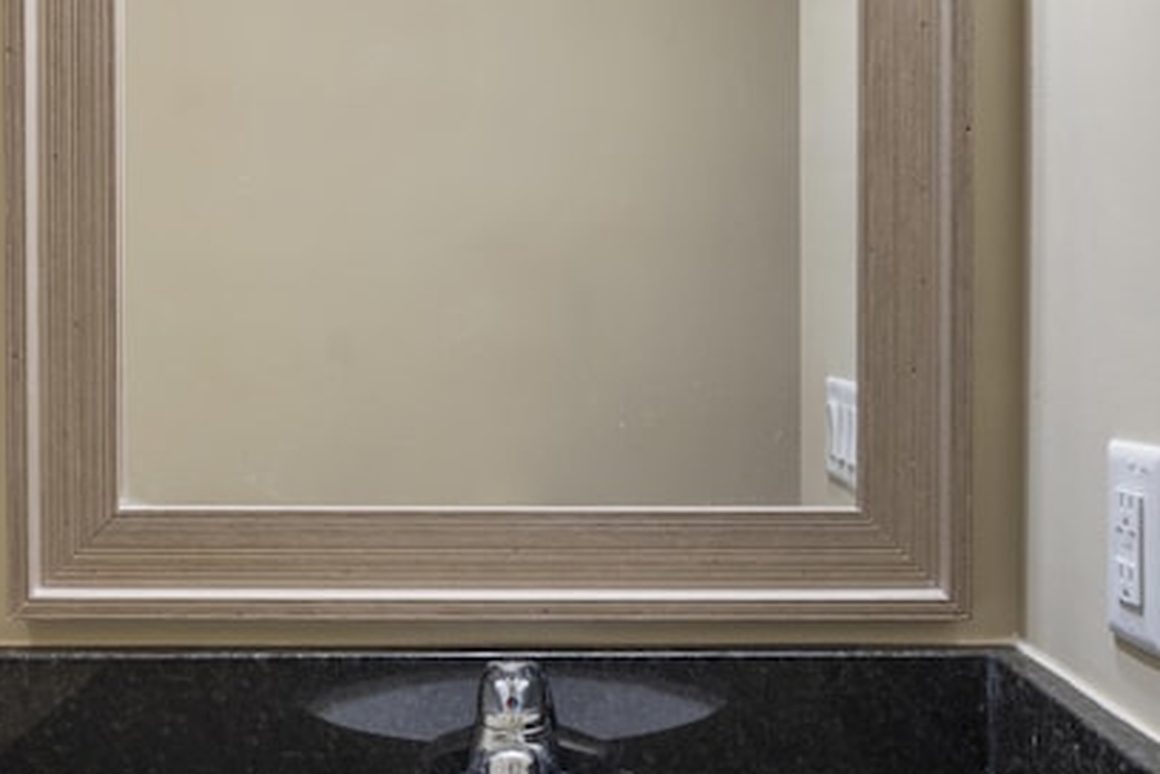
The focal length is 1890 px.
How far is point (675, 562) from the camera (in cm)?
124.1
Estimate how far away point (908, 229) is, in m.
1.242
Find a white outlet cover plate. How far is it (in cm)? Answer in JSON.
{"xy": [1141, 547], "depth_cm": 101.5}
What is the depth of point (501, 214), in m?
1.254
